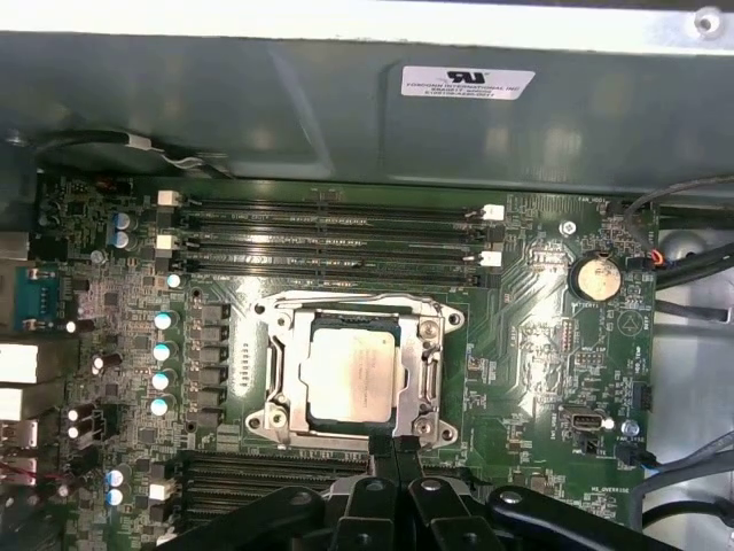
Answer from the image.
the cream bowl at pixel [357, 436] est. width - not found
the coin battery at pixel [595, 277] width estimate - 2.4 centimeters
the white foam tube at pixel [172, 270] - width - not in frame
